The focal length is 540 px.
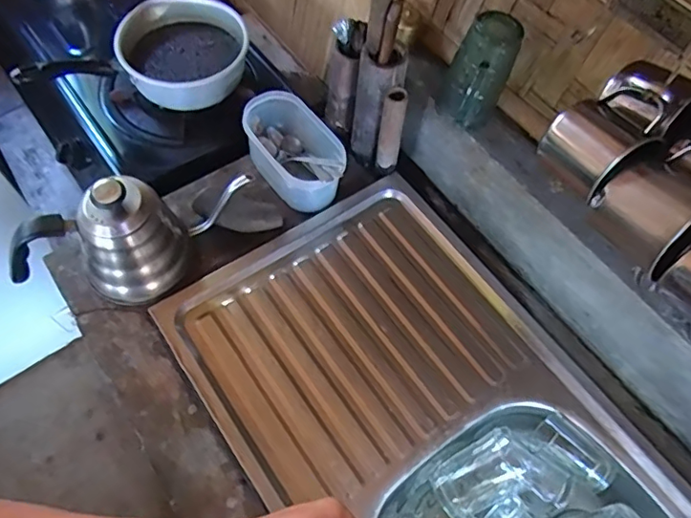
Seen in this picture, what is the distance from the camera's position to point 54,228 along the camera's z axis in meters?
0.583

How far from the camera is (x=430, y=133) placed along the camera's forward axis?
29.88 inches

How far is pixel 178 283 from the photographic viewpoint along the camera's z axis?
2.242 ft

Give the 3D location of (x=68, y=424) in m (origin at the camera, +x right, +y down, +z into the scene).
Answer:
(-0.741, 0.443, 1.402)

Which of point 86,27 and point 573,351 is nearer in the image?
point 573,351

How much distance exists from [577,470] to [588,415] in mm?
66

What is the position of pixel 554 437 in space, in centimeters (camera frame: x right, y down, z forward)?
(25.2, 21.5, 66.0)

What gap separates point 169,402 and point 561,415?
1.531ft

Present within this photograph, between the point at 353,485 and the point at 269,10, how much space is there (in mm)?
852

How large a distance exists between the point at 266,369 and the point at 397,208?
29.4 centimetres

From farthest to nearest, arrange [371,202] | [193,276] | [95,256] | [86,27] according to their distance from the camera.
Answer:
[86,27] > [371,202] > [193,276] > [95,256]

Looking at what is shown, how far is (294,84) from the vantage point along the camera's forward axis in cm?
99.9

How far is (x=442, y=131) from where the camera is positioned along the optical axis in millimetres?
736

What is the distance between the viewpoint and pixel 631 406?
2.232 feet

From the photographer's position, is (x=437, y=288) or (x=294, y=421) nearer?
(x=294, y=421)

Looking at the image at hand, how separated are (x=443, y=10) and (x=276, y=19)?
0.406m

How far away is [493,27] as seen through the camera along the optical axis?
61.7cm

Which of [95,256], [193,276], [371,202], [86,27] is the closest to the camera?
[95,256]

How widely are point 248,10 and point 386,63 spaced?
537 mm

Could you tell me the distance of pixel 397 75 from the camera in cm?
67.9

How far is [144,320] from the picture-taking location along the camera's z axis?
663mm

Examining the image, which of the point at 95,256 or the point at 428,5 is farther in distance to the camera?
the point at 428,5

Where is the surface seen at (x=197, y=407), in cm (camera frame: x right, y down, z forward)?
(-17.2, 17.3, 61.6)
